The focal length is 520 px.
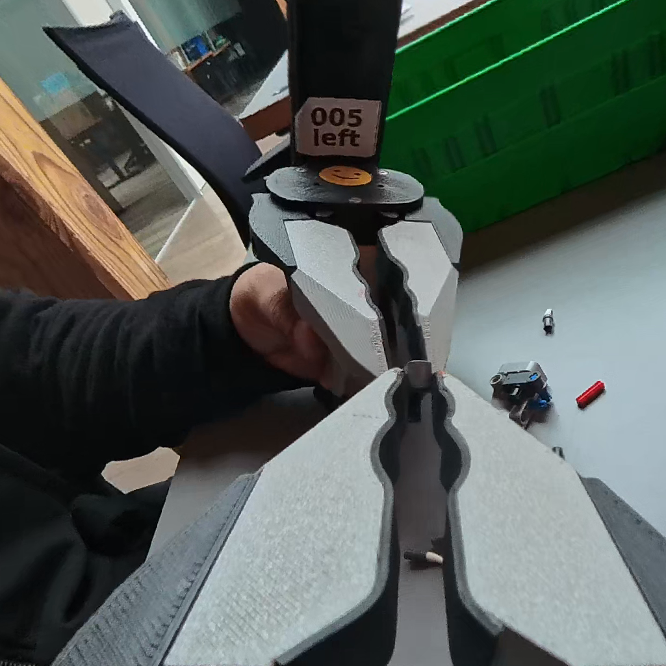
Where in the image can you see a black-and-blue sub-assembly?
[521,383]

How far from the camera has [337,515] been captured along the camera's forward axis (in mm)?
83

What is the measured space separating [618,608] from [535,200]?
1.269 feet

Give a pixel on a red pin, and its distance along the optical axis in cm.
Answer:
[590,394], 22.9 cm

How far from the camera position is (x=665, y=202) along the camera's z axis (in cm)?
32.5

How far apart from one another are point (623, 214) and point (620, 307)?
98 millimetres

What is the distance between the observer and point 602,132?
368mm

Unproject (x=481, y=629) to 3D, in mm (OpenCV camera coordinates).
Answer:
(20, 39, 61)

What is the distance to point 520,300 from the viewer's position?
1.057 feet

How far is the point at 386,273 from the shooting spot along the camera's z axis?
217 mm

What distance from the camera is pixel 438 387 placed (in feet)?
0.400

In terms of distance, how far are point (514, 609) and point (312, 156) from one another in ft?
0.841

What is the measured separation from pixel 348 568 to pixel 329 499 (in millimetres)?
16

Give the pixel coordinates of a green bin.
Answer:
[575,73]

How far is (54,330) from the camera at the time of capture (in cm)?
39.7

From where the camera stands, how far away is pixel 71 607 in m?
0.332

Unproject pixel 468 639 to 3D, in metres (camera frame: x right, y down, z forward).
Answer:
(0.019, 0.043, 0.065)
